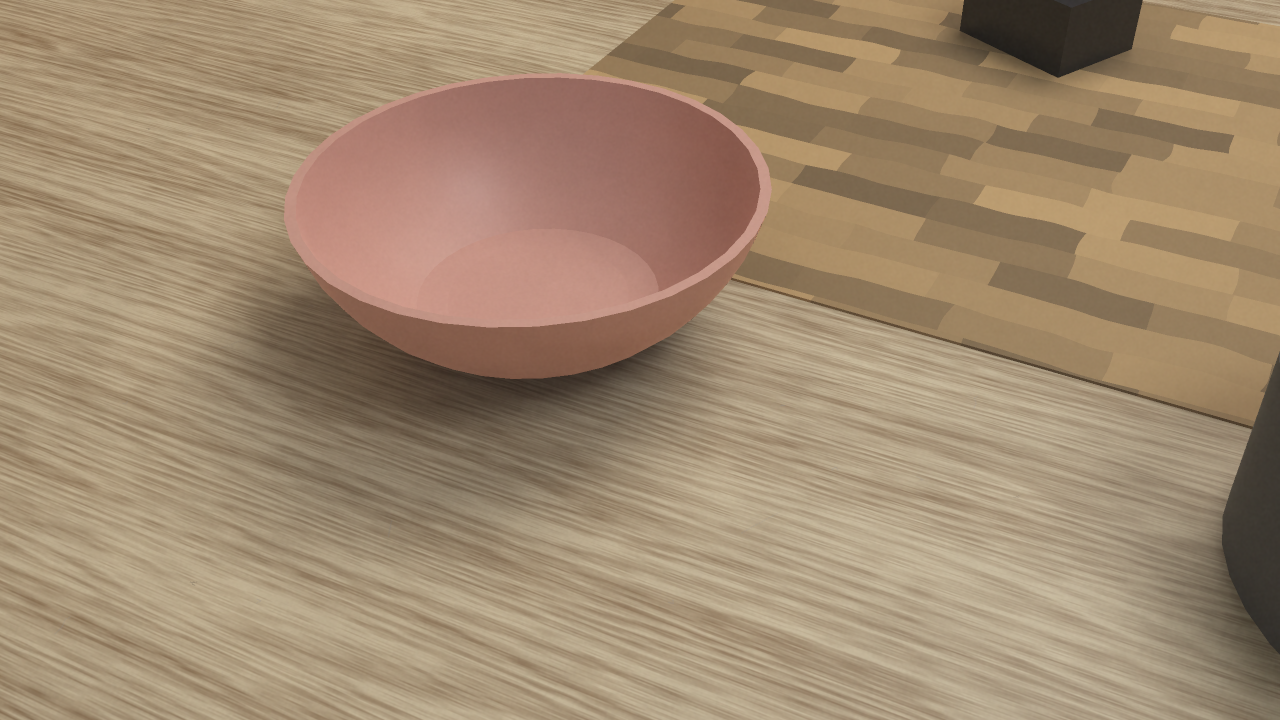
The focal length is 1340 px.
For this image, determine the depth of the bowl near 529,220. 41.0 centimetres.
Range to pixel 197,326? 38.2 centimetres.
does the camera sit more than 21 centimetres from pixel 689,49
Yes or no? Yes.
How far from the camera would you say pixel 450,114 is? 40.5 centimetres.
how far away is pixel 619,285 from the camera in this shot 38.6 centimetres.
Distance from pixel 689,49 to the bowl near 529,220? 14.1 centimetres.
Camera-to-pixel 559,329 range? 31.2 centimetres.
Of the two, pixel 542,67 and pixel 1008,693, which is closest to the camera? Pixel 1008,693.
